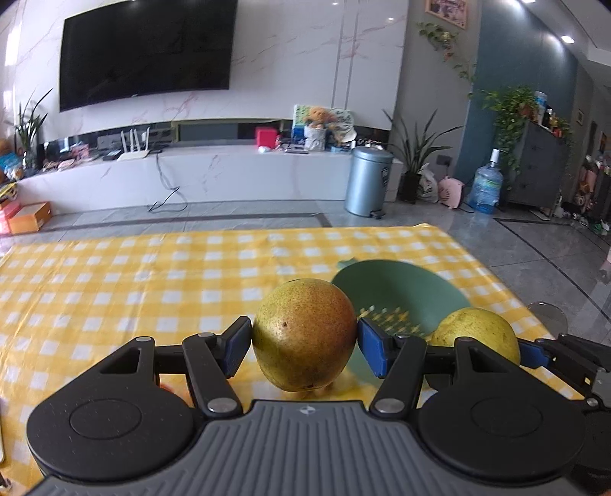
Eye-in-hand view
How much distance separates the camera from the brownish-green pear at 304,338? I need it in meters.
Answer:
0.13 meters
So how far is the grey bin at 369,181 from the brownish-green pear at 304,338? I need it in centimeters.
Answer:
160 centimeters
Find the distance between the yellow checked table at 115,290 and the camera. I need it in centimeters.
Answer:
39 centimeters
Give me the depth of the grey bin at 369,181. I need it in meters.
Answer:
1.61 meters
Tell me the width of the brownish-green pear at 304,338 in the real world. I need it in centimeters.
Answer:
5 centimeters
